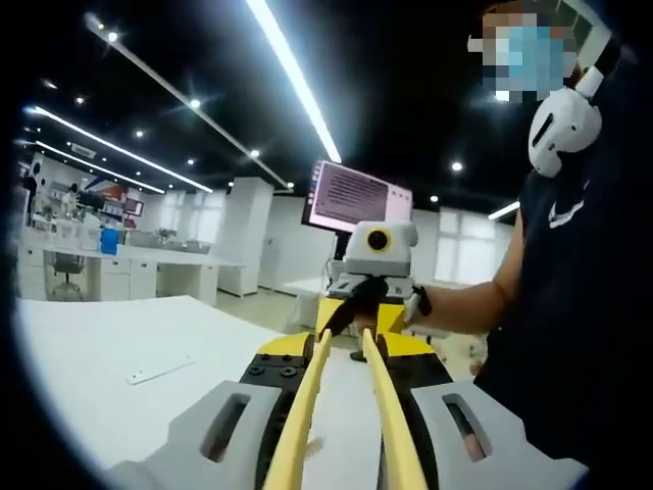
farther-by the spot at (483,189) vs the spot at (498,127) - 5.4 feet
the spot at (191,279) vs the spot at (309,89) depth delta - 3.0 feet
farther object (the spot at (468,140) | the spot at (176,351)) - The spot at (468,140)
